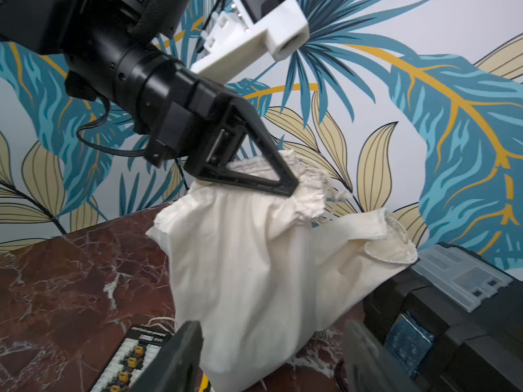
Is the soil bag at pixel (260, 273) right of the gripper or left of it? left
What's the depth of the soil bag at pixel (260, 273) in this frame? Answer in inches. Number only. 8
